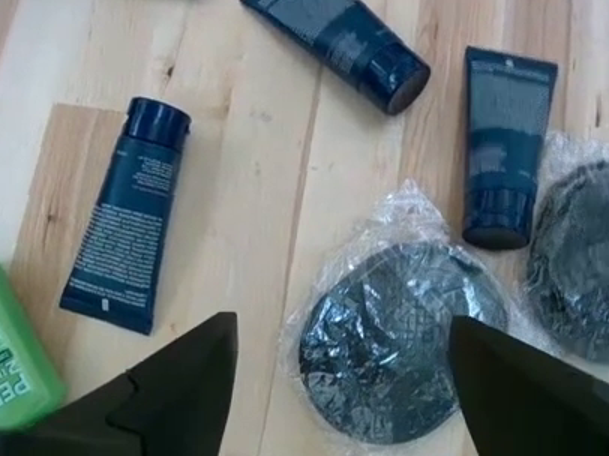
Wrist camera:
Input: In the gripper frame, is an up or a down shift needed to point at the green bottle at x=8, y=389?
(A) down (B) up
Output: A
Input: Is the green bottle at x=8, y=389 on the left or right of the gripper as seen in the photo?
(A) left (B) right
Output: A
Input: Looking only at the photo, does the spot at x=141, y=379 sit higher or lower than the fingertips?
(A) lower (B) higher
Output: A
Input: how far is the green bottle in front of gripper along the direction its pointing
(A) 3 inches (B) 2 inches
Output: A
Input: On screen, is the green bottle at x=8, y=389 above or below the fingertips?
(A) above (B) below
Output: B
